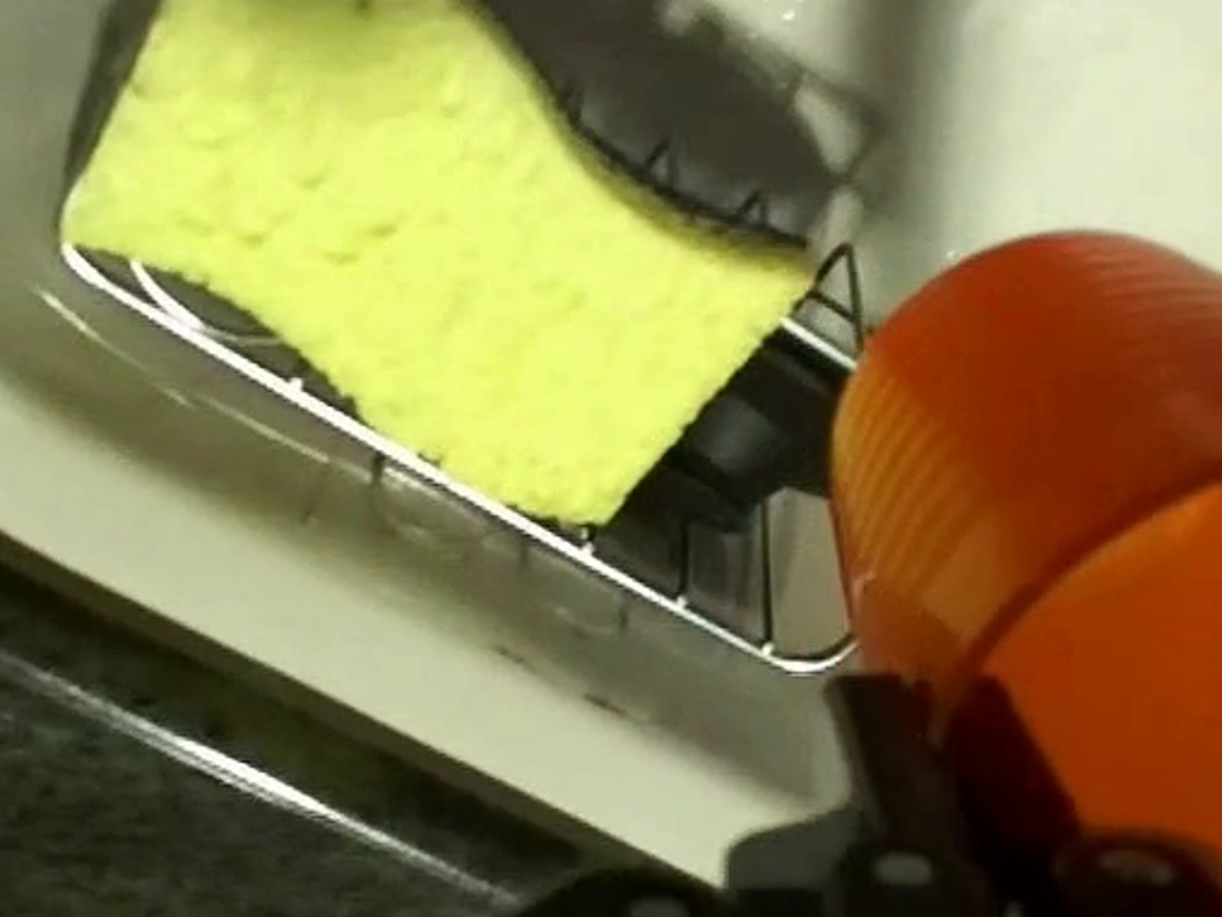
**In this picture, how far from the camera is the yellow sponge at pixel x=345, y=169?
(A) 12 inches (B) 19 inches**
A

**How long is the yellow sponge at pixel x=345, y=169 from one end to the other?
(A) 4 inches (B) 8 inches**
A

